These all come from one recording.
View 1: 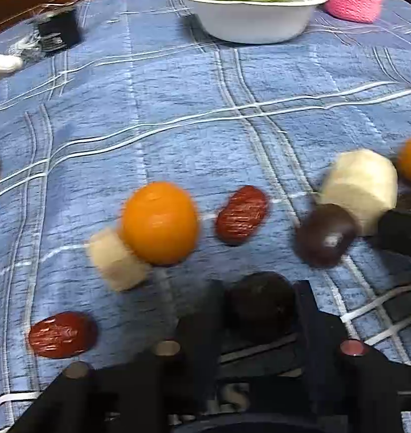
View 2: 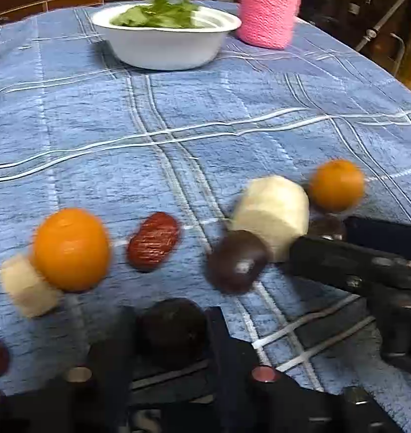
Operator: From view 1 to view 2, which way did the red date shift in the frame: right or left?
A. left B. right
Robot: A.
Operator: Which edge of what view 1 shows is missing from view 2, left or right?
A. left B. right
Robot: A.
